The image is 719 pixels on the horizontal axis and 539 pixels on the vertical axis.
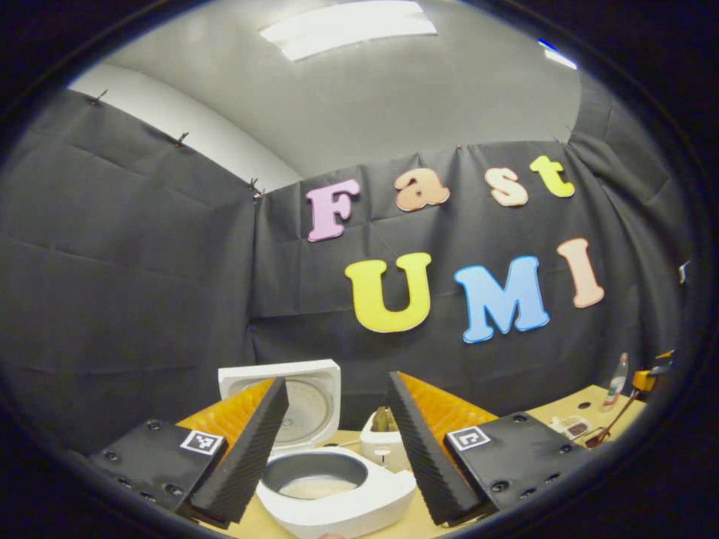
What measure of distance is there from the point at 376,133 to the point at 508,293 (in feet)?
8.810

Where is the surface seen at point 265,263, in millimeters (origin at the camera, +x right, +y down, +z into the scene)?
(-498, -35, 1201)

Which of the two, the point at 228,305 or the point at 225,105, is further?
the point at 225,105

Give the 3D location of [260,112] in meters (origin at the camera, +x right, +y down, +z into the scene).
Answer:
(-1.167, -2.274, 2.210)

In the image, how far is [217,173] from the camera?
3.846 ft

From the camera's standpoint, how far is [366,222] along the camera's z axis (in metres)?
1.096

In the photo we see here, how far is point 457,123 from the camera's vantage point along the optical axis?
82.35 inches

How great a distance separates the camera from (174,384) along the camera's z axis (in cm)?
57.6

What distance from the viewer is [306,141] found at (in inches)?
107.89

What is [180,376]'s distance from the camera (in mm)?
615

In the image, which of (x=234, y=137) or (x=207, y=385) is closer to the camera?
(x=207, y=385)

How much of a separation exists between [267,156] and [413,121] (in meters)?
2.015

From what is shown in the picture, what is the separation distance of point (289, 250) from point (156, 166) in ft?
2.895

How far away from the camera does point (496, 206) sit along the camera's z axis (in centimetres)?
90.5

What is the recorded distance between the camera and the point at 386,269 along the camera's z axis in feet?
3.195

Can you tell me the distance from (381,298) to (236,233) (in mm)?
892

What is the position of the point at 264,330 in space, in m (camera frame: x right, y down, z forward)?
(-0.440, 0.325, 1.018)

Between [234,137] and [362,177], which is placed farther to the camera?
[234,137]

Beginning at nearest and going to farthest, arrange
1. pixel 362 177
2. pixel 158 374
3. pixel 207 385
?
pixel 158 374 → pixel 207 385 → pixel 362 177

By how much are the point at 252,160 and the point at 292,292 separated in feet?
7.928

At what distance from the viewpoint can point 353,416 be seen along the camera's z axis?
769 mm

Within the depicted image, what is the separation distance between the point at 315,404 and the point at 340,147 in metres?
3.221

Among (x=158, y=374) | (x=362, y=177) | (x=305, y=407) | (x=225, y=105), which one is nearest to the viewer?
(x=305, y=407)
